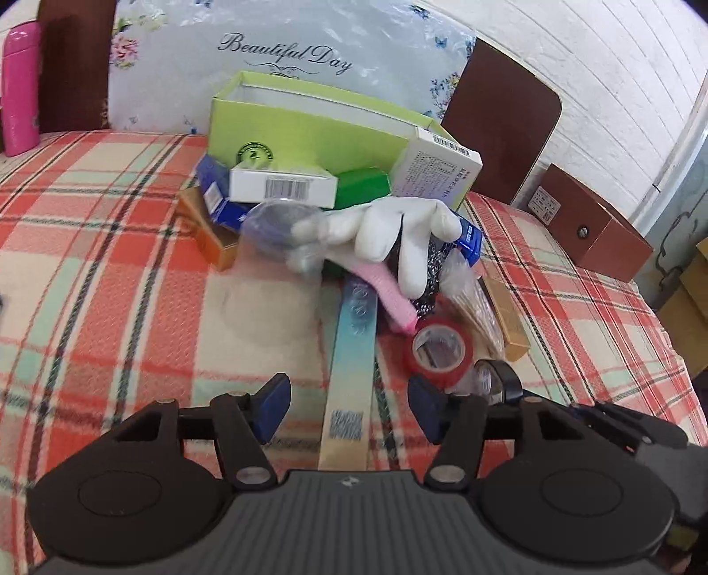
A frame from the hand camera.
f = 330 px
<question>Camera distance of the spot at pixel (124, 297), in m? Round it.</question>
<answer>About 0.18 metres.</answer>
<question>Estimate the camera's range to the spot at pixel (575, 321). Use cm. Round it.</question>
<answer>About 36 centimetres.</answer>
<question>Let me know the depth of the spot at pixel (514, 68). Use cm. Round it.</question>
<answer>About 36 centimetres.</answer>
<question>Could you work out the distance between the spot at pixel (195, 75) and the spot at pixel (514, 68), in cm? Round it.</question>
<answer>About 45 centimetres.</answer>
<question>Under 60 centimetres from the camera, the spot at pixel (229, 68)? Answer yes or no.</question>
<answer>Yes.</answer>
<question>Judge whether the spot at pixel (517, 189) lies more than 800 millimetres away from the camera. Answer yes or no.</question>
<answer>No.</answer>
